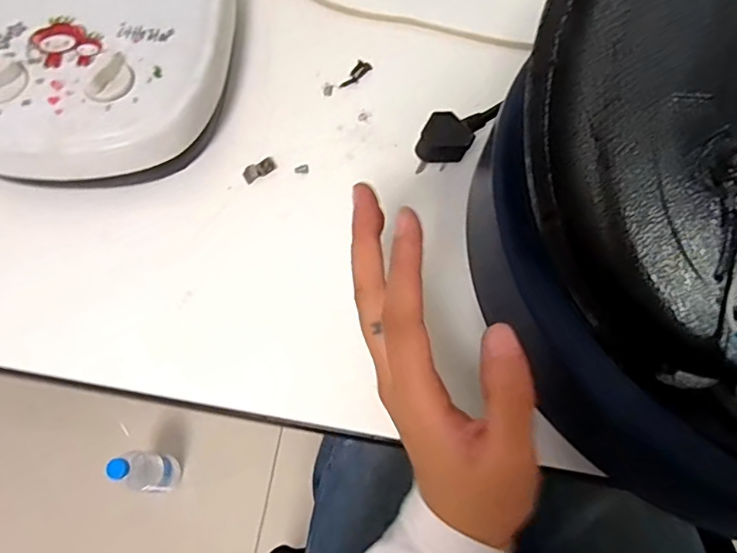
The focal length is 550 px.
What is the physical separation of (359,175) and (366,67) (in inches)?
3.54

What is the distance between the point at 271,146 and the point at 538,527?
0.394 m

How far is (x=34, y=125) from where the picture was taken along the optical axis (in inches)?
12.40

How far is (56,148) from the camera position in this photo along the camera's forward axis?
31.4 centimetres

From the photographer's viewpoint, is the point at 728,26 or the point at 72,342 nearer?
the point at 728,26

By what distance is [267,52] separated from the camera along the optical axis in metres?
0.399

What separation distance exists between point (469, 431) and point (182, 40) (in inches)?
11.47

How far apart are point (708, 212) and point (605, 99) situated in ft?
0.218

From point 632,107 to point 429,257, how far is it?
0.151 meters

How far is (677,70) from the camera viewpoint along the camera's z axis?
0.223 m

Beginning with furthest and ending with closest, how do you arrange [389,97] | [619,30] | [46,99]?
1. [389,97]
2. [46,99]
3. [619,30]

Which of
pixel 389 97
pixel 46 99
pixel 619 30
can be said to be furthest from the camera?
pixel 389 97

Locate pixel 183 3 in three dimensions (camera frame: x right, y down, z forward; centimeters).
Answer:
(-12.1, -17.9, 35.3)

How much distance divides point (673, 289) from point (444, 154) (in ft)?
0.523

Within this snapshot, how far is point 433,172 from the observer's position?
14.53 inches

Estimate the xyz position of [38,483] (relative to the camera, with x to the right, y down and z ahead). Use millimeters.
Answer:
(-771, 483, 1239)

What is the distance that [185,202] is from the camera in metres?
0.357

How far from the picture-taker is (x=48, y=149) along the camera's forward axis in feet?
1.029

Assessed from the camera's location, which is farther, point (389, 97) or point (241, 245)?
point (389, 97)

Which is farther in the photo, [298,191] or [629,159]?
[298,191]

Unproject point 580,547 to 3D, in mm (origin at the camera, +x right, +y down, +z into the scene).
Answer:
(176, 227, 469)

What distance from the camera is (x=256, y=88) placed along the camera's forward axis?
388mm

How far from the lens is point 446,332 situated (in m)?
0.329
